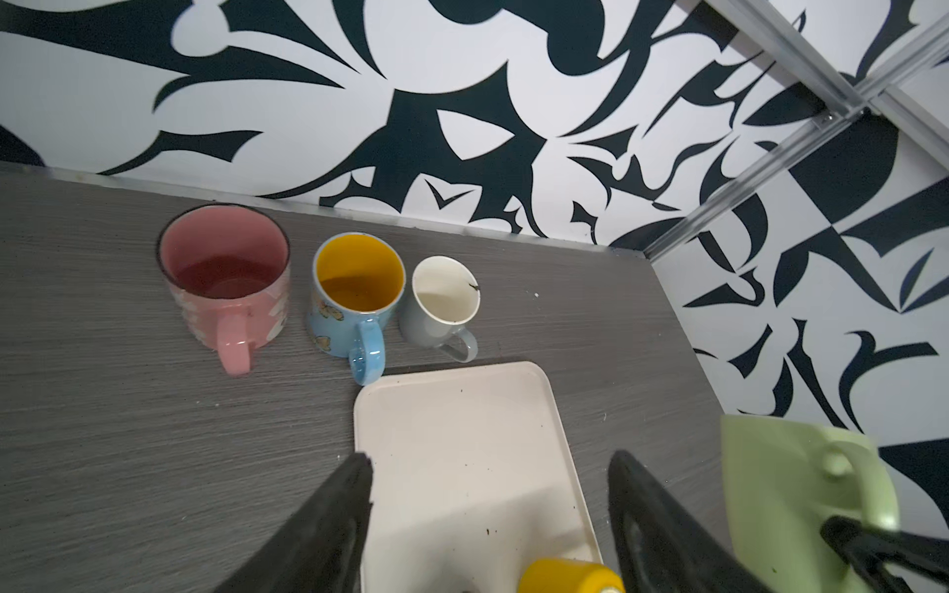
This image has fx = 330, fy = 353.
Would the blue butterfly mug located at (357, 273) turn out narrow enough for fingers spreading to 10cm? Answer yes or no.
yes
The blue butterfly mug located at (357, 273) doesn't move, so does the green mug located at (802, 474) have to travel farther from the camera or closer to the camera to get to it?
farther
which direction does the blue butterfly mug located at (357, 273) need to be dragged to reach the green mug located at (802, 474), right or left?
right
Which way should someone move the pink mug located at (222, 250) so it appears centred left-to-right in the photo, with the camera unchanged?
right
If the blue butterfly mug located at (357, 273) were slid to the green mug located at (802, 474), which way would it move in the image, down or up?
down
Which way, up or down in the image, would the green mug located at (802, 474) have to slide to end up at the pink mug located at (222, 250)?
up
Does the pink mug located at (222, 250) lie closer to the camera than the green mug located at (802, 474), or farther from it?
farther
